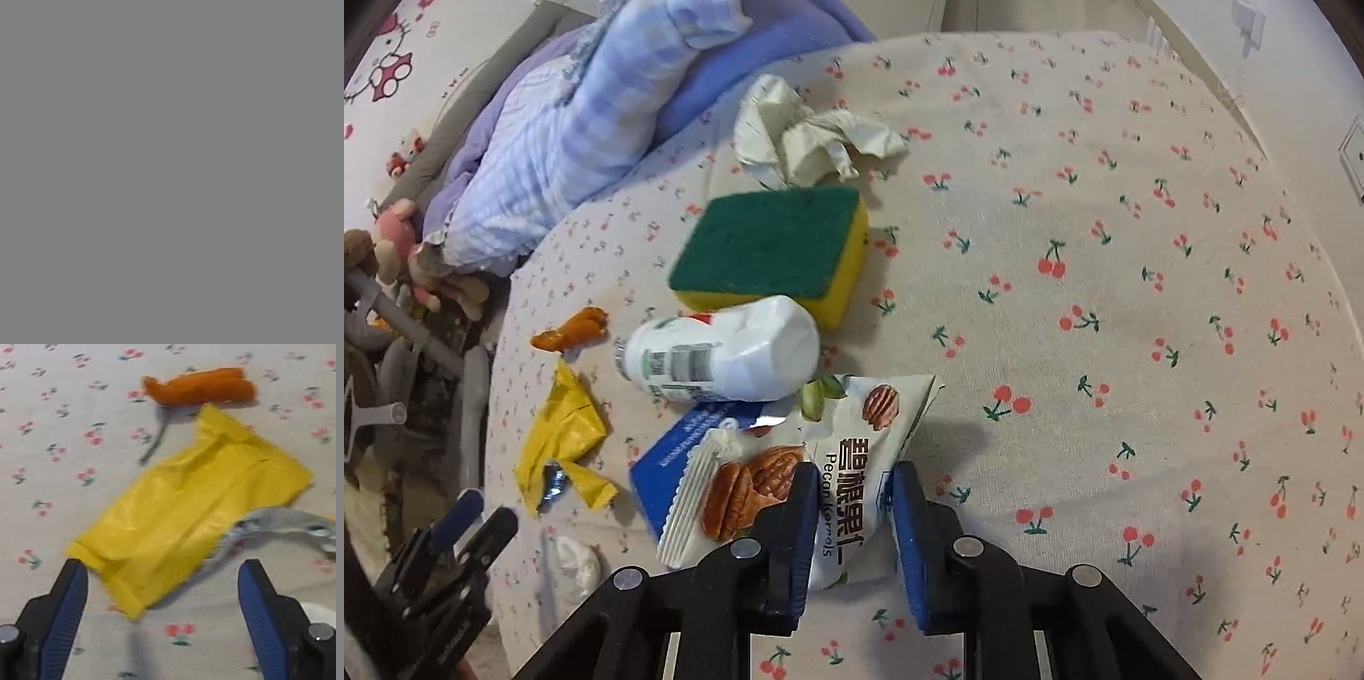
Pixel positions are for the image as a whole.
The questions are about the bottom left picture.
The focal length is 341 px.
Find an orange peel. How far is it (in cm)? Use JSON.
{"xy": [204, 387], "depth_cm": 21.1}
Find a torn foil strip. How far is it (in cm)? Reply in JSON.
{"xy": [287, 525], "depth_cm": 16.7}
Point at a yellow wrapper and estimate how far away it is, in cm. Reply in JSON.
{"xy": [187, 500], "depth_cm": 17.1}
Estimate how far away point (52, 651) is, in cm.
7.8
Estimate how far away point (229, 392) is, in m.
0.213
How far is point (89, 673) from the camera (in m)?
0.150
